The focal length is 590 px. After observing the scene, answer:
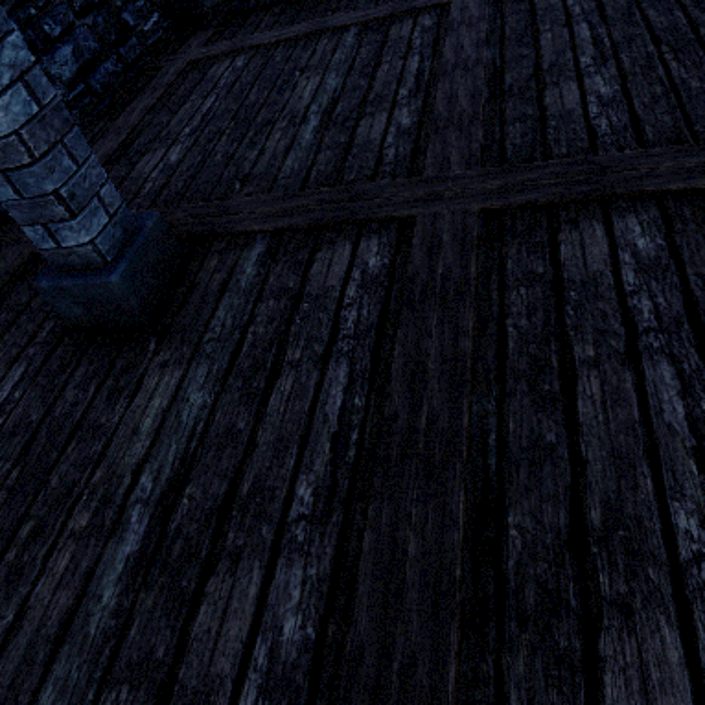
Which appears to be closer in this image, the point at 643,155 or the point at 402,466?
the point at 402,466

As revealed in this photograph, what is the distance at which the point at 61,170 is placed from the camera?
2.46 m

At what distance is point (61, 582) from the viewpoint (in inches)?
88.0

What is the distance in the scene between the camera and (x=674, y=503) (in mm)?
1895

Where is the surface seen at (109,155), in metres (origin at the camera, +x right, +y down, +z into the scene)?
(-2.02, -1.63, 4.55)

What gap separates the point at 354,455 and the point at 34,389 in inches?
69.9

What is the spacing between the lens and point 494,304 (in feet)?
8.34

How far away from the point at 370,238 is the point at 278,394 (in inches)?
39.7

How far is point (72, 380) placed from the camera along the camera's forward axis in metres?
2.93

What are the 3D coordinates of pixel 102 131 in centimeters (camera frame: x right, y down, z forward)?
(-232, -205, 505)

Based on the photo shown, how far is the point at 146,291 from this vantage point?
296 centimetres

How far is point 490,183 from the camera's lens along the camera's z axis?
3.02 meters

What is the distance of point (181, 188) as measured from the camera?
12.9 feet

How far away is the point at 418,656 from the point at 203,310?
6.14 ft

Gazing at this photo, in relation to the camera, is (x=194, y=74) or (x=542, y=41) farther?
(x=194, y=74)

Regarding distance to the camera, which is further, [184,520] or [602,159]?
[602,159]

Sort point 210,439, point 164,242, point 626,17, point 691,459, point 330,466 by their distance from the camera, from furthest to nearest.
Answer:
point 626,17, point 164,242, point 210,439, point 330,466, point 691,459

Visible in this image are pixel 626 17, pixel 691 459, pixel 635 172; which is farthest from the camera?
pixel 626 17

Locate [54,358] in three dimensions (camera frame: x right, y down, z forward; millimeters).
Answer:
(-1595, 16, 3078)

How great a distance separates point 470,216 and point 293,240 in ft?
3.16

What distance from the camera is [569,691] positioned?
1687 mm

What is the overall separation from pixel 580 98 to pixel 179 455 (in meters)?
2.95

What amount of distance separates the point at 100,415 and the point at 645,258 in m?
2.48
